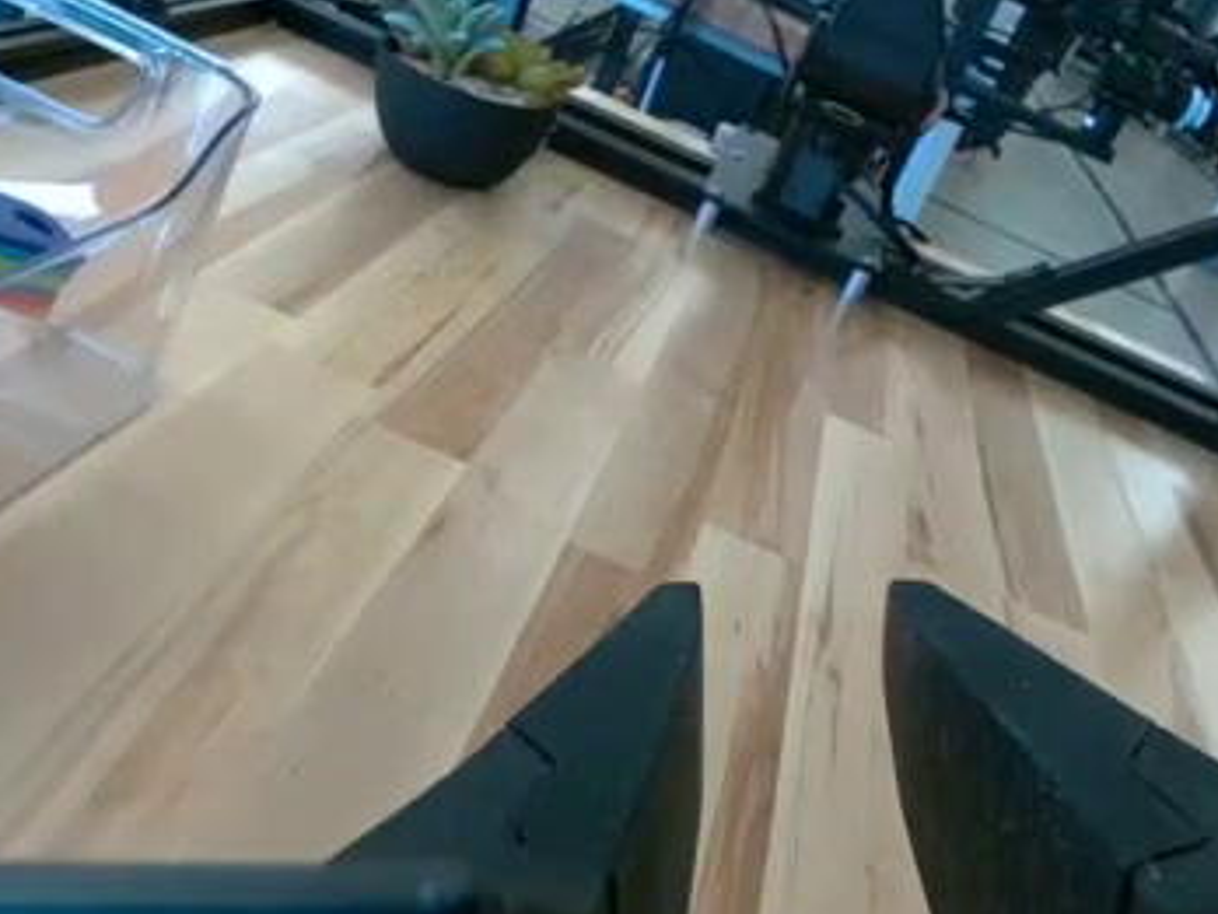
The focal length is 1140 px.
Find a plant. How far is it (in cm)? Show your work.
Position in the image: (442, 26)
Endpoints: (390, 26), (502, 26)
Size in pixels = 502 − 390 = 112 px
True size ≈ 5.8 cm
Distance from the camera = focal length × true size ÷ size in pixels = 1140 × 5.8 ÷ 112 = 59.0 cm
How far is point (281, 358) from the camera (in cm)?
42.4
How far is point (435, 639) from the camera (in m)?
0.335
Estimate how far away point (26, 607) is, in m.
0.286
